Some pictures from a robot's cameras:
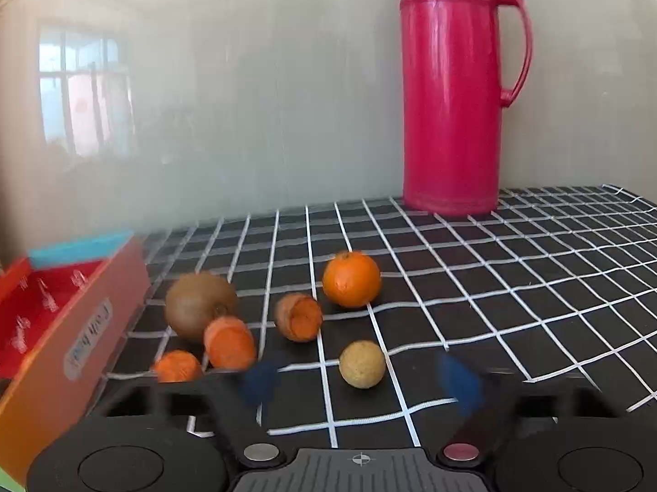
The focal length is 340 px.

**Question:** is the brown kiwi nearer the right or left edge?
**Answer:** left

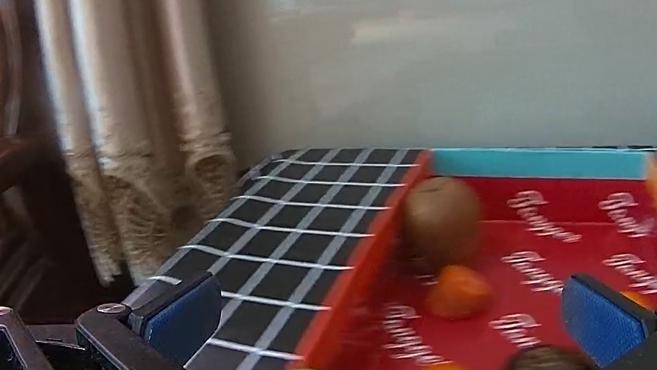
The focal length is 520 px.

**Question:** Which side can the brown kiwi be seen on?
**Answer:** right

